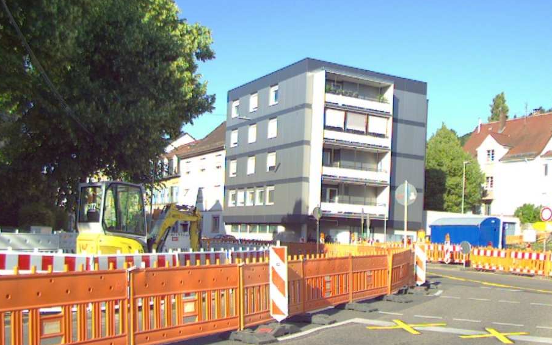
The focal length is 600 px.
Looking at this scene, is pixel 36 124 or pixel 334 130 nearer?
pixel 36 124

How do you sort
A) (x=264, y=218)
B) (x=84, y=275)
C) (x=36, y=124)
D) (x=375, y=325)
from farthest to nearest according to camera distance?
(x=264, y=218) → (x=36, y=124) → (x=375, y=325) → (x=84, y=275)

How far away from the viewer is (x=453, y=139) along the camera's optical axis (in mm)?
71920

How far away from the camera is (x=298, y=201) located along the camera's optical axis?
47.4 m

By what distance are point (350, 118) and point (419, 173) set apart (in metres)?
11.3

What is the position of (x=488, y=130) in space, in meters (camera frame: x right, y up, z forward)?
(24.51, 4.51, 72.98)

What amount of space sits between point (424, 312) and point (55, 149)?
454 inches

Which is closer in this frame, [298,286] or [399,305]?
[298,286]

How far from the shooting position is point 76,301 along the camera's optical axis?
20.1ft

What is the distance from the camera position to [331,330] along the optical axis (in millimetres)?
8954

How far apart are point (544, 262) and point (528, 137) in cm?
4861

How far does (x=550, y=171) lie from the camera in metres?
68.2

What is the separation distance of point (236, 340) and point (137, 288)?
190 cm

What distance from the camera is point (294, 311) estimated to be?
10.2 metres

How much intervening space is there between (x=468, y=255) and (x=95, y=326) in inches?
1125

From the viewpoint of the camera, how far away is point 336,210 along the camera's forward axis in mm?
47529

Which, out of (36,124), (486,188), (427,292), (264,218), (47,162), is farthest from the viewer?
(486,188)

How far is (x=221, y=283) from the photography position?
27.5 feet

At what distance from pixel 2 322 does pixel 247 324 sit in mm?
4022

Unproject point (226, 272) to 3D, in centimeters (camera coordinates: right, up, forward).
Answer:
(-71, -136, 842)

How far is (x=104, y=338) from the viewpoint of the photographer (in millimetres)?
6455

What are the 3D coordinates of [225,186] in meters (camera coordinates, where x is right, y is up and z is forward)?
(-4.99, -1.33, 57.78)

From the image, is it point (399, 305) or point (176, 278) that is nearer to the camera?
point (176, 278)
